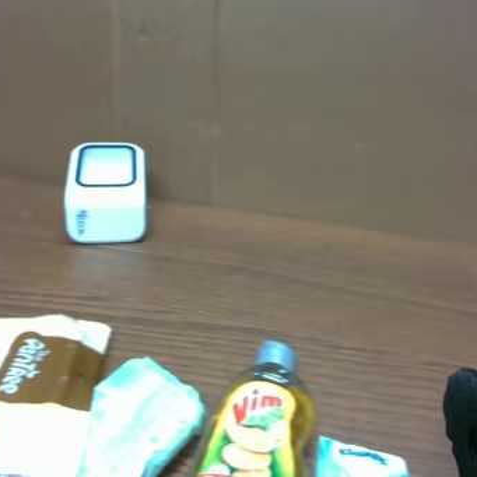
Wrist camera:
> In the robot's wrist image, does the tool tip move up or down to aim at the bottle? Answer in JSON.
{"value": "down"}
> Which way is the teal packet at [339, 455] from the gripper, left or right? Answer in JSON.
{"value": "right"}
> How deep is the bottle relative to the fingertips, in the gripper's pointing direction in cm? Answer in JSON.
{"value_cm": 11.9}
